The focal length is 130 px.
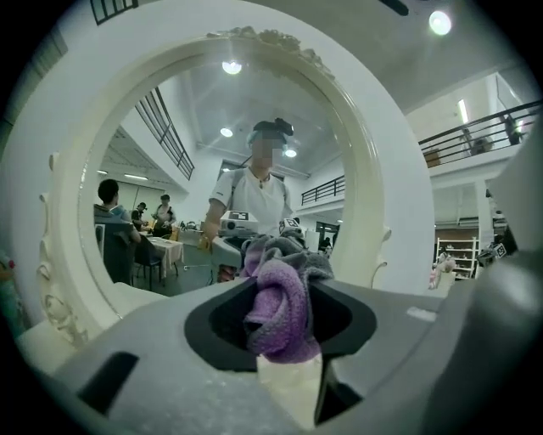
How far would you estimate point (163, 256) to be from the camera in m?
1.605

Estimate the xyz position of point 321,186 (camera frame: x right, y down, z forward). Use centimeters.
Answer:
(228.0, -144.5, 587.2)

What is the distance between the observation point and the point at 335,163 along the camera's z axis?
17.033ft

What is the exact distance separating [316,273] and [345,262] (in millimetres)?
133

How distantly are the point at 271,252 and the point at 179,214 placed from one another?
6326mm

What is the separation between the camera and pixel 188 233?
15.971 ft

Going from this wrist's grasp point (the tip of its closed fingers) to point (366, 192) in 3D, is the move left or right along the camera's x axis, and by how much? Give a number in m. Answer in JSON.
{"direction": "right", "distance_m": 0.153}

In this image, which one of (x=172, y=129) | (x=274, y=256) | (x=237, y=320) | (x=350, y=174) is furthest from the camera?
(x=172, y=129)

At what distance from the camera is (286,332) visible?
0.205 feet

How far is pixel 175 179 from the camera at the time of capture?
3782mm

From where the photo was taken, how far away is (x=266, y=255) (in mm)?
104

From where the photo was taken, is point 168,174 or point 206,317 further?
point 168,174

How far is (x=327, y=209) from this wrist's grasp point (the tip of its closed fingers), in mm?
5530

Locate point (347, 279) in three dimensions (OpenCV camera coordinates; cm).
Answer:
(11.0, 9.5, 16.7)

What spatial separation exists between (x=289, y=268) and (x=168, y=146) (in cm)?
461.5

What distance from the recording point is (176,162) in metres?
3.559

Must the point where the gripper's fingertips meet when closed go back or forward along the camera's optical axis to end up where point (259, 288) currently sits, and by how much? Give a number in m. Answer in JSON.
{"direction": "back", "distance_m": 0.025}

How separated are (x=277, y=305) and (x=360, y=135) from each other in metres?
0.303

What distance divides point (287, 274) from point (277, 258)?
0.020 metres

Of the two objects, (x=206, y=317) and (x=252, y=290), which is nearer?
(x=206, y=317)

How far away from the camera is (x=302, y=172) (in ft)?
22.346

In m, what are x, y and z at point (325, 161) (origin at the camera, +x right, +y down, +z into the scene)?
(2.430, -2.661, 5.623)

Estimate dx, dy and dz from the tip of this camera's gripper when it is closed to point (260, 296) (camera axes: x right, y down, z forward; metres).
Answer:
(-0.018, 0.003, -0.029)

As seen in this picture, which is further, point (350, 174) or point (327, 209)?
point (327, 209)

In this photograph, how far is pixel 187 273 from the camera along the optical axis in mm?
2438

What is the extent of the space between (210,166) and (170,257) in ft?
16.323

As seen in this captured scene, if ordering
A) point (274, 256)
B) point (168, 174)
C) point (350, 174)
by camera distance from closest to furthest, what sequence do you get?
1. point (274, 256)
2. point (350, 174)
3. point (168, 174)
